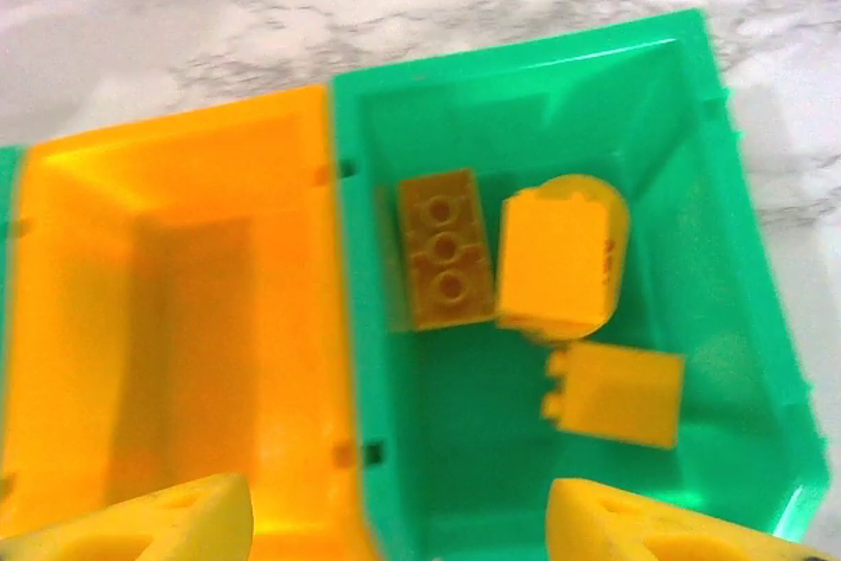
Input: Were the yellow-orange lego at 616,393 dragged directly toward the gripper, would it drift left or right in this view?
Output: Left
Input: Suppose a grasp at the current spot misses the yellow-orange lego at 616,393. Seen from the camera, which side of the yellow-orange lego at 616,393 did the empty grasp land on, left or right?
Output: Left
